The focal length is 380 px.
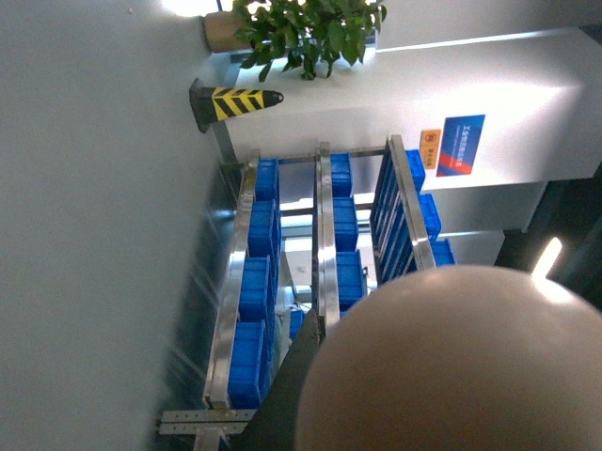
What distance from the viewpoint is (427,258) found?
1.970 metres

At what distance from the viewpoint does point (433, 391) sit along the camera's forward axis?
6.5 cm

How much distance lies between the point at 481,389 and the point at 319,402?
0.029m

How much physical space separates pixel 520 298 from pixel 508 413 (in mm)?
23

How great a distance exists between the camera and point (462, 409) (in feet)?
0.206

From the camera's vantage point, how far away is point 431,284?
81mm

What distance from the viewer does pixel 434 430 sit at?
0.062 meters

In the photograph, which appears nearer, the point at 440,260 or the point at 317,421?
the point at 317,421

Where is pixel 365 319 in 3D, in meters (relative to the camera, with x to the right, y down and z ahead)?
(0.011, 0.017, 0.080)

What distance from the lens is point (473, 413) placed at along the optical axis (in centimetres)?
6.2

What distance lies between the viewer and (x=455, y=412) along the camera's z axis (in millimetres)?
63

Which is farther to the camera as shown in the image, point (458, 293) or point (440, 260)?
point (440, 260)

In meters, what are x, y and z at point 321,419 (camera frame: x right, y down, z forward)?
(0.002, 0.034, 0.072)

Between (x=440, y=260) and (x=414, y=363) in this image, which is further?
(x=440, y=260)

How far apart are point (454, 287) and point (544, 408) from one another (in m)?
0.026

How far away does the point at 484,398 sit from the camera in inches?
2.48

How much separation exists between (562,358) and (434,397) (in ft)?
0.077

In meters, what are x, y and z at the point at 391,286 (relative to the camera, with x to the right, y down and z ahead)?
(0.018, 0.011, 0.086)

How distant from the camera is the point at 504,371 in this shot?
2.55 inches
